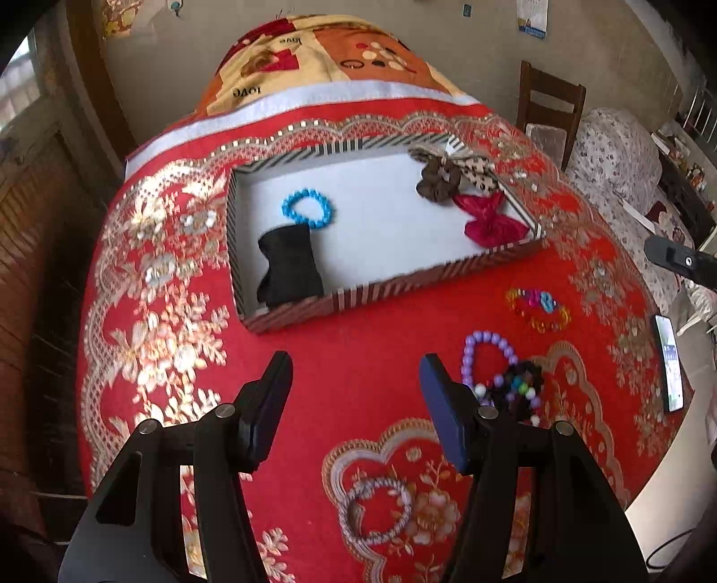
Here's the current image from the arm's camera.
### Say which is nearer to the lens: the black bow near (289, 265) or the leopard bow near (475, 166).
The black bow.

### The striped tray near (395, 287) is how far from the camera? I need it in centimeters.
23.9cm.

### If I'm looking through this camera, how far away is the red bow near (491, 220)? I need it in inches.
11.0in.

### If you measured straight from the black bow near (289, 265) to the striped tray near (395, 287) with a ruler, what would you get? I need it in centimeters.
9.2cm.

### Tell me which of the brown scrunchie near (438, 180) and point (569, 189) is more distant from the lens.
Point (569, 189).

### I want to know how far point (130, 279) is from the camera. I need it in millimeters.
267mm.

